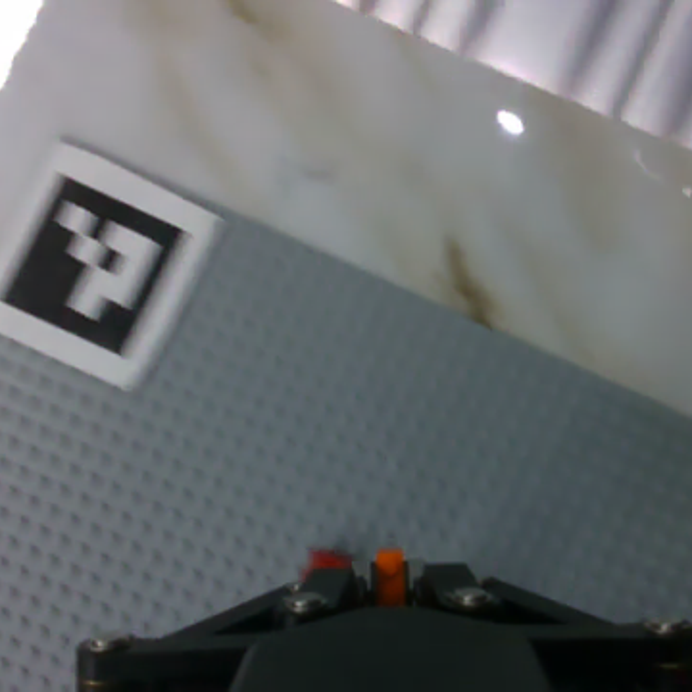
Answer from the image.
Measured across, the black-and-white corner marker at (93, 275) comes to 0.065m.
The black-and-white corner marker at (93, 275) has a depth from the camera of 0.312m.
